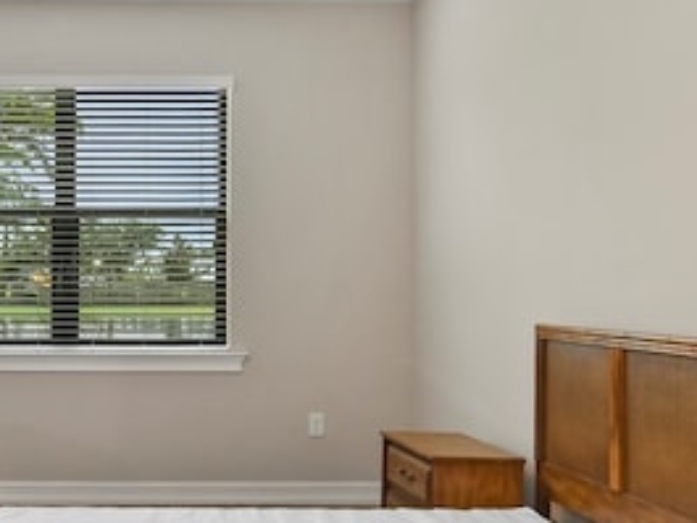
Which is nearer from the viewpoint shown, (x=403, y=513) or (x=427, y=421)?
(x=403, y=513)

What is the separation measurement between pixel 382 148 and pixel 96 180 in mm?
1575

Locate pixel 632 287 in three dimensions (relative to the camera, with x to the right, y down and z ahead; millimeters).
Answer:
(878, 86, 3172)

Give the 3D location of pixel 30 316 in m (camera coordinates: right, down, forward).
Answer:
(-1.71, 0.30, 4.83)

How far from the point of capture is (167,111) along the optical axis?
5.00 metres

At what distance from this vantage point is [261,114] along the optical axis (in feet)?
16.7

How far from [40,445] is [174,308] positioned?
1.03 metres

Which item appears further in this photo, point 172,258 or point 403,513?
point 172,258

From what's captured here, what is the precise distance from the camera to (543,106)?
375 centimetres

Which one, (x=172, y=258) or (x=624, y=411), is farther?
(x=172, y=258)

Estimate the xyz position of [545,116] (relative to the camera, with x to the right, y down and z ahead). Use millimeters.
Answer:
(720, -543, 3727)

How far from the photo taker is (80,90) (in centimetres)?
488

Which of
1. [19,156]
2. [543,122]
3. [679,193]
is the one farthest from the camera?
[19,156]

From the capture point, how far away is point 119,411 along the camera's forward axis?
4.88 metres

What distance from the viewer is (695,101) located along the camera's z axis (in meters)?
2.87

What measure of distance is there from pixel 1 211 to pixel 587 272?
300cm

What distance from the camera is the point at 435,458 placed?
3.72 m

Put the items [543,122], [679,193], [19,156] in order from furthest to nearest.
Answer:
[19,156] > [543,122] > [679,193]

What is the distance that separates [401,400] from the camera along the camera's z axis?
17.2ft

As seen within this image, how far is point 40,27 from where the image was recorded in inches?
190

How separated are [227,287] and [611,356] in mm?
2435

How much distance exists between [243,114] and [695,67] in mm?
2697

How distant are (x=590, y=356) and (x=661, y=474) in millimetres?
508
